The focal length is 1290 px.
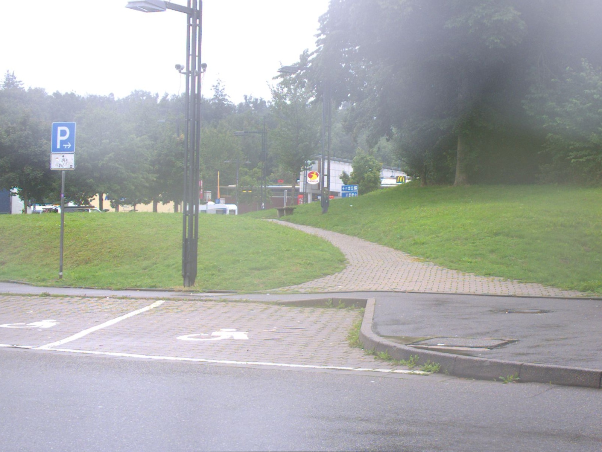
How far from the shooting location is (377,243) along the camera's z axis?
107ft

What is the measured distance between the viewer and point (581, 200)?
3677 cm

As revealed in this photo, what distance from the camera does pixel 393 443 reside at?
330 inches

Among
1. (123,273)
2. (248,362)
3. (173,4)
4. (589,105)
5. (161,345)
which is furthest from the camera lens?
(589,105)

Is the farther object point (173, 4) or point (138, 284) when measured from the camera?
point (138, 284)

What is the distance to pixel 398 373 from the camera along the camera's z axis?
12290 mm

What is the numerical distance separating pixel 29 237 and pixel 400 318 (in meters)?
16.5

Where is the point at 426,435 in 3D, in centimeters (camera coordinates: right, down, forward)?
(85, 141, 878)

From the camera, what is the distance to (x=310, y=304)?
19.4 m

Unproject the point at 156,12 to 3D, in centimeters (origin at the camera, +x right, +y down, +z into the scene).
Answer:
(-250, -366, 2225)

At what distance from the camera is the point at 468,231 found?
3056 cm

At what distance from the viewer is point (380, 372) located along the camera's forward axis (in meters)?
12.2

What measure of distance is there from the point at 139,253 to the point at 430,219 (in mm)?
10382

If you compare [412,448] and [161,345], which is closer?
[412,448]

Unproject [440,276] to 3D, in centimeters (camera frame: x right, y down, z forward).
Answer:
(251, 90, 2319)

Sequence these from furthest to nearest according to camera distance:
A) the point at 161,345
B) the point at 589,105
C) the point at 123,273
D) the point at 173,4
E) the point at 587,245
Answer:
1. the point at 589,105
2. the point at 587,245
3. the point at 123,273
4. the point at 173,4
5. the point at 161,345

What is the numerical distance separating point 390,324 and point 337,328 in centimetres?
129

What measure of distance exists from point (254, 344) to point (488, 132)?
3225cm

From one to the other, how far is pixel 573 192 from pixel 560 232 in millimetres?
10249

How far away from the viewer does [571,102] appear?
4318 cm

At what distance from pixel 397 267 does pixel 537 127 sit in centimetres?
2522

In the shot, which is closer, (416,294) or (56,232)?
(416,294)

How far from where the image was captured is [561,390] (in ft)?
35.6
